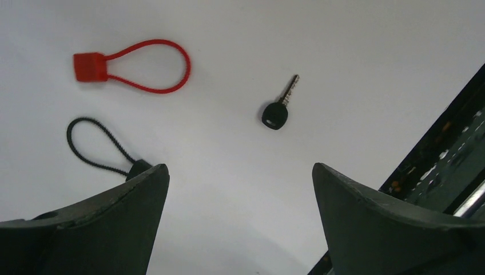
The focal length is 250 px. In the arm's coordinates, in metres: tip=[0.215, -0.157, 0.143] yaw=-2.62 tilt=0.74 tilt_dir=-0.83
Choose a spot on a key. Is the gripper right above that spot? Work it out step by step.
Key: pixel (275, 114)
Where the gripper would land: (264, 134)
Error right in the picture ≈ 0.011 m
Error up in the picture ≈ 0.024 m
Picture right, in the arm's axes = (cos(yaw), sin(yaw)) = (cos(-2.62), sin(-2.62)) = (-0.867, -0.498)
Picture up, in the arm's axes = (-sin(yaw), cos(yaw)) = (0.498, -0.867)
Move = error right * picture right + error up * picture up = 0.011 * (-0.867, -0.498) + 0.024 * (0.498, -0.867) = (0.002, -0.026) m
Goal = tip + move = (0.215, -0.157) + (0.002, -0.026) = (0.217, -0.183) m
Length of the move = sqrt(0.002^2 + (-0.026)^2) = 0.026 m
Lined up (within 0.02 m)? 0.026 >= 0.02, so no
